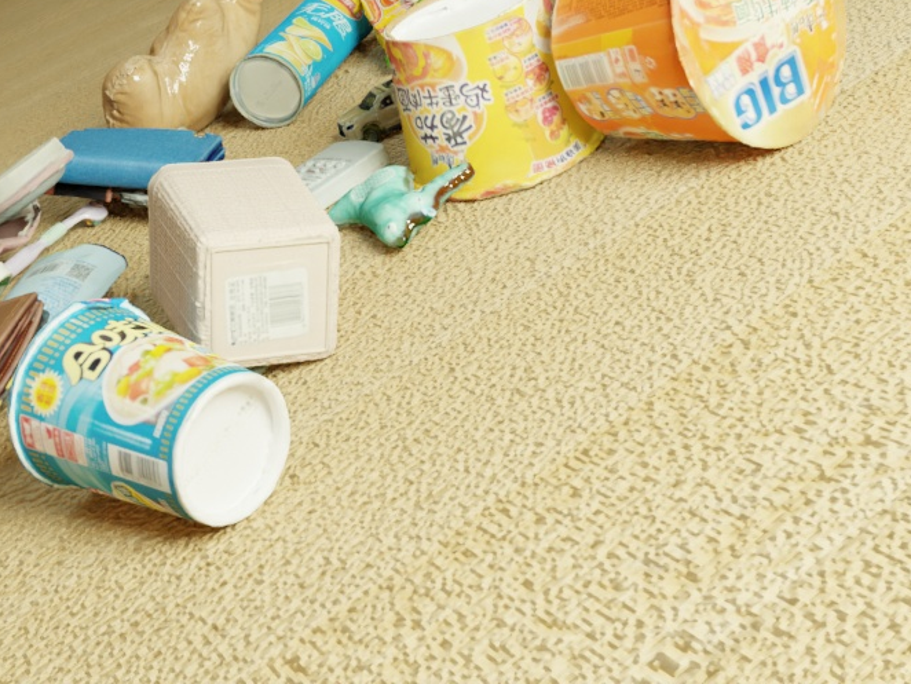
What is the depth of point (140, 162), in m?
0.99
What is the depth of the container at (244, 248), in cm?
70.7
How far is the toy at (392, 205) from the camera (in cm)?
80.0
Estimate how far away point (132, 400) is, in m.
0.55
